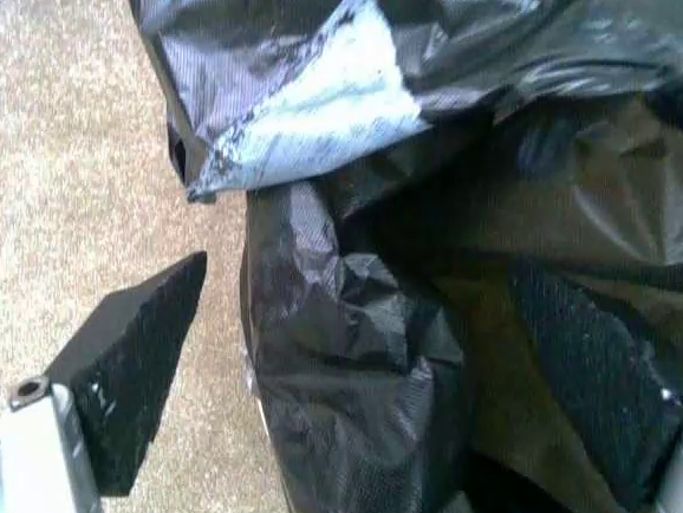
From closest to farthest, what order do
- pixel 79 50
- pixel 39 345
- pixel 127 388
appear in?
pixel 127 388, pixel 39 345, pixel 79 50

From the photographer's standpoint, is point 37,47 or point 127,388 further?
point 37,47

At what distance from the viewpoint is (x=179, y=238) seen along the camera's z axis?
380mm

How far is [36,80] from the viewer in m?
0.36

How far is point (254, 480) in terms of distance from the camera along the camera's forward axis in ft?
1.14

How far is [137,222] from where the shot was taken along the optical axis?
1.214 feet

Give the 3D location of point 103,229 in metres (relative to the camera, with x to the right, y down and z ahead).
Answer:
(-0.231, -0.019, 0.358)

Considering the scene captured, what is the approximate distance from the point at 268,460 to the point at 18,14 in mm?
421

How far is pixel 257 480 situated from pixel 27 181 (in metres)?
0.30

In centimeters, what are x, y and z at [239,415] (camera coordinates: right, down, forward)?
(-9.8, 11.5, 36.0)

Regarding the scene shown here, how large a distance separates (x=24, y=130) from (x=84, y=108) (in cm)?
5.5

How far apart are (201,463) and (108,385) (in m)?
0.31

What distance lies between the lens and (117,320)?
8.0cm

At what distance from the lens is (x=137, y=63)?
404mm

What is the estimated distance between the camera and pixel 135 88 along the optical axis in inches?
15.65

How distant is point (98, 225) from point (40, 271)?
5.7 cm

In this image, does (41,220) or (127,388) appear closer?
(127,388)

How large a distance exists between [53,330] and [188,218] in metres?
0.14

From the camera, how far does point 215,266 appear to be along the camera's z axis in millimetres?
385

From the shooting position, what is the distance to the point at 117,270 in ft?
1.16

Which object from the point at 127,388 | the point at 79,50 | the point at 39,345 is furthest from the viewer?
the point at 79,50

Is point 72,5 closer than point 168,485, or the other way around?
point 168,485

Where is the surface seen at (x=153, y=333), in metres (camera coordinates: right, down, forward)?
(-0.045, 0.014, 0.088)
